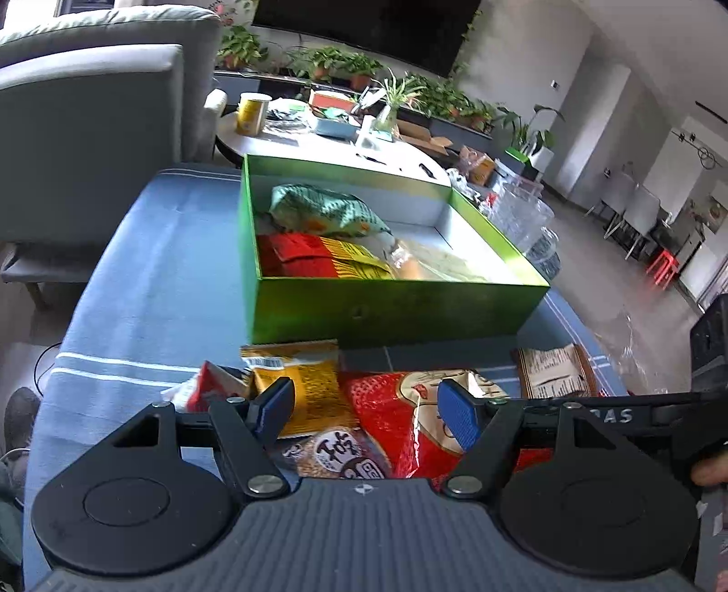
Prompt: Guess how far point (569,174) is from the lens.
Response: Around 353.9 centimetres.

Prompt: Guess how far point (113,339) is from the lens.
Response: Around 19.0 centimetres.

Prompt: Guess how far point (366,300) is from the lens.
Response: Around 22.5 centimetres.

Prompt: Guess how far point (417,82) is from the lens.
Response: Around 219.2 centimetres.

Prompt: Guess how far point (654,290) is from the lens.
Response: Around 294.6 centimetres.

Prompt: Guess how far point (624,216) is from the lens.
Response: Around 319.1 centimetres.

